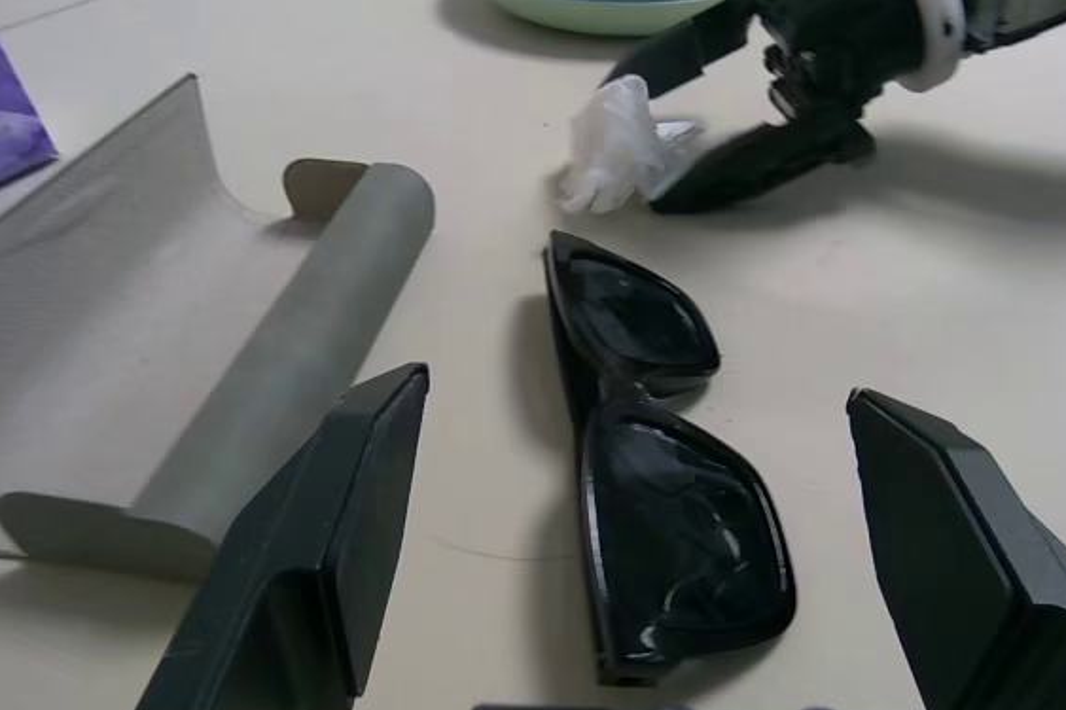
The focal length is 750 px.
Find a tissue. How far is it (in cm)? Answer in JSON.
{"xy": [625, 154], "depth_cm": 29.0}
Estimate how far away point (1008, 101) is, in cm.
36.8
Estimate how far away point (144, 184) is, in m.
0.24
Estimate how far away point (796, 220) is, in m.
0.30
